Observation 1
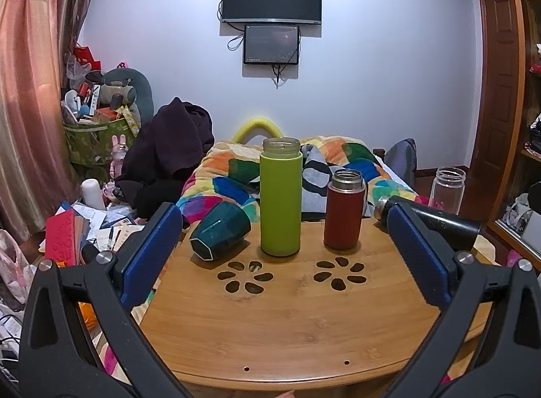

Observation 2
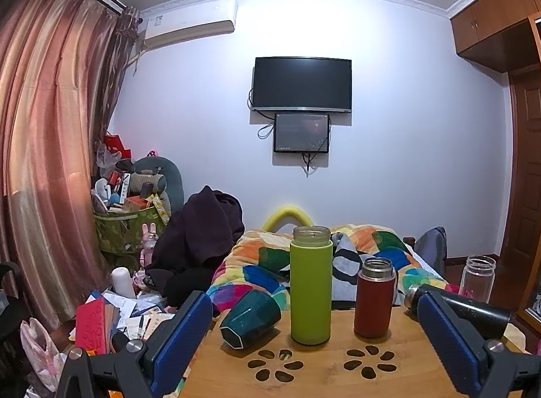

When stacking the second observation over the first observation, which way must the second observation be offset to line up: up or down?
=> up
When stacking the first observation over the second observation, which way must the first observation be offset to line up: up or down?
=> down
